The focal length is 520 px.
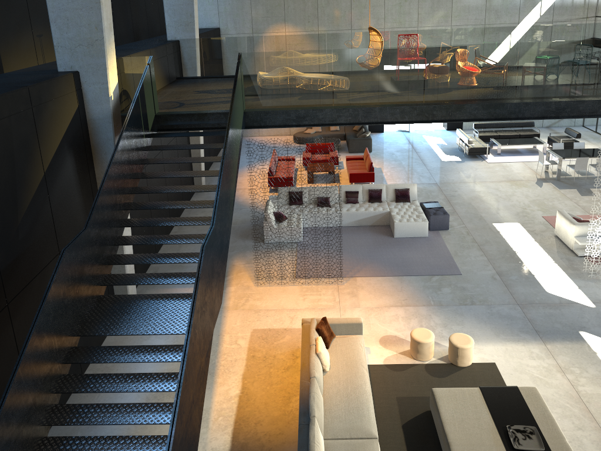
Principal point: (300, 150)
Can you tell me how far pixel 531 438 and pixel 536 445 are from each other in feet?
0.34

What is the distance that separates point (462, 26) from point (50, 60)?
16790 millimetres

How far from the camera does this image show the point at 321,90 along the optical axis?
54.0 feet

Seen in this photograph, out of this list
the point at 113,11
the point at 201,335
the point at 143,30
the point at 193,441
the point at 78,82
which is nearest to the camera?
the point at 193,441

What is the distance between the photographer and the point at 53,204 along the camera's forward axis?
25.6ft

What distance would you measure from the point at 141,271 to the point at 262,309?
3.12 metres

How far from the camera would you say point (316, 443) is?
6.26m

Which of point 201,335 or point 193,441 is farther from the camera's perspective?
point 201,335

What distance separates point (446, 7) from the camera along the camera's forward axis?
70.7 ft

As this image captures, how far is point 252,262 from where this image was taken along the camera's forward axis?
39.6 feet

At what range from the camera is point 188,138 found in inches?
630

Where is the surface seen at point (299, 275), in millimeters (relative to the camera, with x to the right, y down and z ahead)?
(-19, 2662, 10931)

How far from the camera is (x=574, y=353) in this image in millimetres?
8639

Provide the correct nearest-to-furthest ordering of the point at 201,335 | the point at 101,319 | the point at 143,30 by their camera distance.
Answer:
1. the point at 201,335
2. the point at 101,319
3. the point at 143,30

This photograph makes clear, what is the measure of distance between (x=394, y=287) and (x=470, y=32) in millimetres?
18593

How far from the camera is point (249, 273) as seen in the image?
11.6m

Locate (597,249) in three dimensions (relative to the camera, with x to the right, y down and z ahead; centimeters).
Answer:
(674, 226, 1167)

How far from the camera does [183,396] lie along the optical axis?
5150 millimetres

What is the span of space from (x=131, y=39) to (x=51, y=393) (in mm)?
11143

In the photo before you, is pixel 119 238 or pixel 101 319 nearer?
pixel 101 319

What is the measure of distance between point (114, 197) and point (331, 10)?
15.8m

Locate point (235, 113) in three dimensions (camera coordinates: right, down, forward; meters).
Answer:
(-1.13, -0.63, 8.91)

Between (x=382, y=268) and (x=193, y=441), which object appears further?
(x=382, y=268)
